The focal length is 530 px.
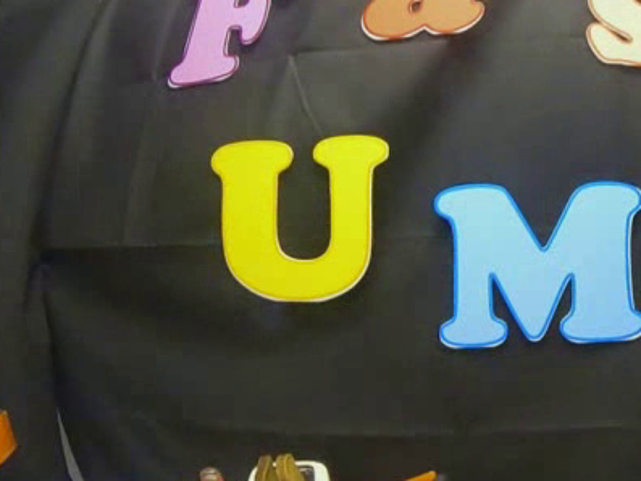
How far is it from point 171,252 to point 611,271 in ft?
2.69

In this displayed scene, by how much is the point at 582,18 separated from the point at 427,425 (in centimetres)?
89.3

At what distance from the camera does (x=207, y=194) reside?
99.5 centimetres

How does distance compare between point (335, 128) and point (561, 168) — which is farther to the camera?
point (335, 128)

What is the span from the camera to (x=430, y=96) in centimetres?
87.5

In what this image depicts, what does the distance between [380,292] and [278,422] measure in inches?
13.42

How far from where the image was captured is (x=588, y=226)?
2.507ft

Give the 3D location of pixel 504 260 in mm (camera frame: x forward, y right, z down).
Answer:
(806, 299, 38)

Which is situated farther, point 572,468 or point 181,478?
point 181,478

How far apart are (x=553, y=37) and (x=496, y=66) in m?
0.13

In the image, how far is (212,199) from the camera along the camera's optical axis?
990 mm

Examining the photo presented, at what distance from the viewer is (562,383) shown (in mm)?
753

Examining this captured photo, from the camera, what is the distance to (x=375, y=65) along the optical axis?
915 millimetres

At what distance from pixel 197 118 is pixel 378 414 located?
2.353 ft

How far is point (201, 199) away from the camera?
3.275 feet

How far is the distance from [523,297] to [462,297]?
10.2 cm

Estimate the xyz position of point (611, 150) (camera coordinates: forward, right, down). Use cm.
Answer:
(76.3, 47.7, -18.1)

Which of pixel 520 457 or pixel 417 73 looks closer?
pixel 520 457

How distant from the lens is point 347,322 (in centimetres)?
88.7

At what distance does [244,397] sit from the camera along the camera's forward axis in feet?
3.11

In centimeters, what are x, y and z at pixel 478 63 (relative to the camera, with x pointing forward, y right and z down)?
(85.7, 25.8, -36.3)
